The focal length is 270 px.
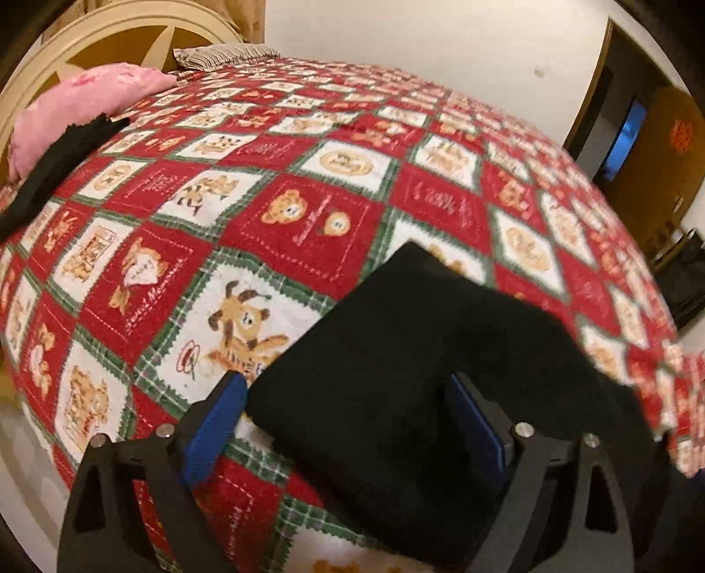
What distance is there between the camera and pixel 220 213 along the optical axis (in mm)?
172

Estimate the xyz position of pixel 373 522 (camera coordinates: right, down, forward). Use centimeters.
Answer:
(1.1, 8.8, 8.0)

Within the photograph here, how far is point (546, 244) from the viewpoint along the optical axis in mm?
224

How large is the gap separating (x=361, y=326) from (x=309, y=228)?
8.2 centimetres

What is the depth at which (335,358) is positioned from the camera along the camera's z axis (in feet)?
0.37

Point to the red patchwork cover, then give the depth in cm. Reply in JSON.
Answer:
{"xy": [309, 199], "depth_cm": 19.1}

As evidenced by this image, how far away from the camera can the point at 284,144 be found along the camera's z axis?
0.842 feet

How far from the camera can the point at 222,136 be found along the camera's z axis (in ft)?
0.88

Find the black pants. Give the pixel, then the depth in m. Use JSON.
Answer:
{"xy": [397, 353], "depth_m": 0.117}

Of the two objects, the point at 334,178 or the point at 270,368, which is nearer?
the point at 270,368

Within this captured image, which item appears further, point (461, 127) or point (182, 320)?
point (461, 127)

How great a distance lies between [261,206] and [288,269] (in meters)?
0.07

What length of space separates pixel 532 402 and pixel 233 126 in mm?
427

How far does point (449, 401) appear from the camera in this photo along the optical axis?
101 mm

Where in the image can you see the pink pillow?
(66, 110)

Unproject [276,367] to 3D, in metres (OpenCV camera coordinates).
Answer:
(-0.029, 0.028, 0.108)

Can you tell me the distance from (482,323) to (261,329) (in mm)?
111

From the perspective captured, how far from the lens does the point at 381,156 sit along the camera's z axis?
25.7 cm

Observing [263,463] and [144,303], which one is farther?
[144,303]

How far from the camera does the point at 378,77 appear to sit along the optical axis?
0.72 meters
